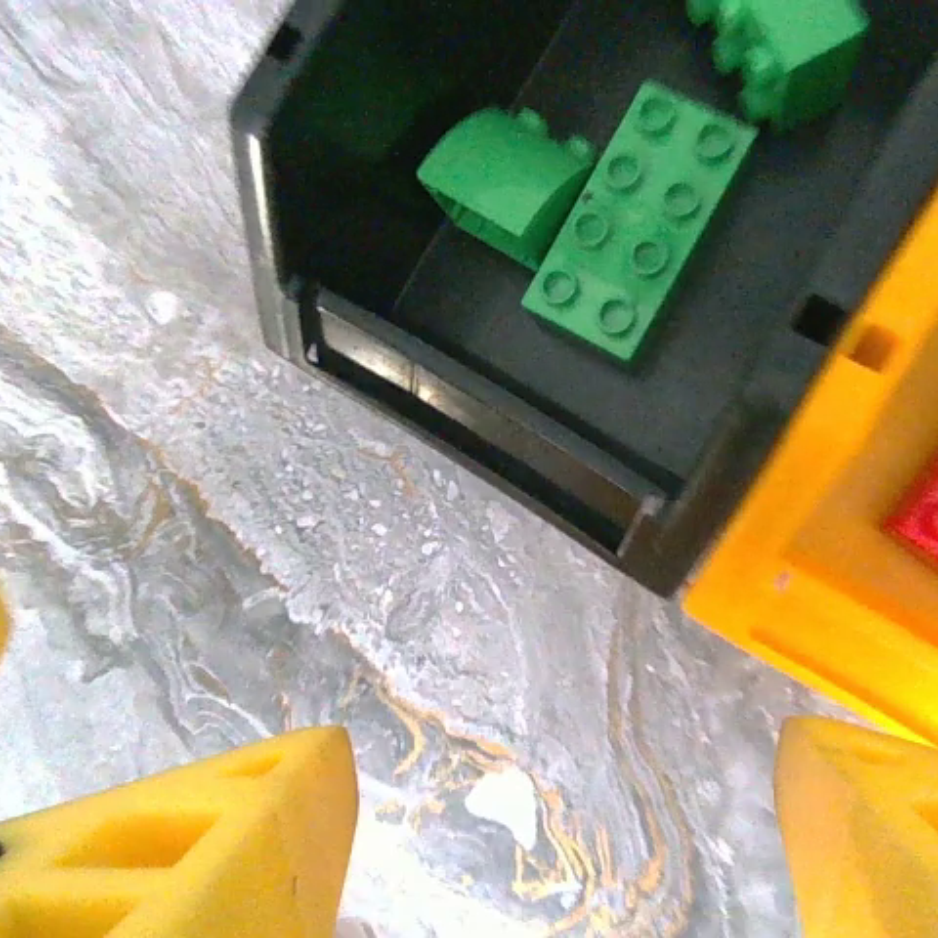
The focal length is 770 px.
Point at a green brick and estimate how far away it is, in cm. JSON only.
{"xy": [675, 155], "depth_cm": 18.6}
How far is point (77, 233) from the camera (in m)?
0.242
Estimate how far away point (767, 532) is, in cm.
13.9
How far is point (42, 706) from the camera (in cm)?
23.3
